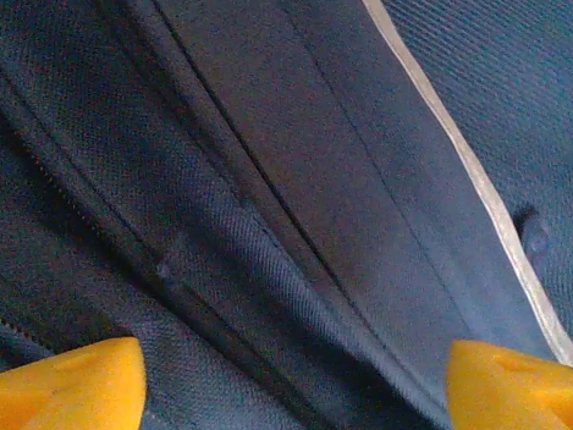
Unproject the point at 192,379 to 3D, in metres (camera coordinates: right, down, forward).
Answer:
(-0.019, 0.033, 0.099)

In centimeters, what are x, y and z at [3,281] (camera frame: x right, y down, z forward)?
(-4.9, 1.2, 8.4)

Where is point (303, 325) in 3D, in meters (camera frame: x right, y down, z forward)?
(0.004, 0.025, 0.111)

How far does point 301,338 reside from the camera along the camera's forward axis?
0.112 m

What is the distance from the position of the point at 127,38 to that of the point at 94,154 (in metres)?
0.022

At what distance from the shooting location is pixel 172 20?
0.278 feet

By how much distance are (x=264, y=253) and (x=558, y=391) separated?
0.058m

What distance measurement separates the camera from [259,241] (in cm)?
10.3

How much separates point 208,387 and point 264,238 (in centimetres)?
3.2

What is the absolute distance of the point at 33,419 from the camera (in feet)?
0.211

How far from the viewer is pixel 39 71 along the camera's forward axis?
8.3cm

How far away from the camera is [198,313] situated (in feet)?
0.331

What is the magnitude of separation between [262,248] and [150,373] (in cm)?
3.3

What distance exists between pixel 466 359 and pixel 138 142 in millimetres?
72

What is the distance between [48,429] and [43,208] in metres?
0.043

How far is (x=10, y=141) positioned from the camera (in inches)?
3.38

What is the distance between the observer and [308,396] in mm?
116

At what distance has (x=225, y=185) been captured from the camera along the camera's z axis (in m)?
0.099
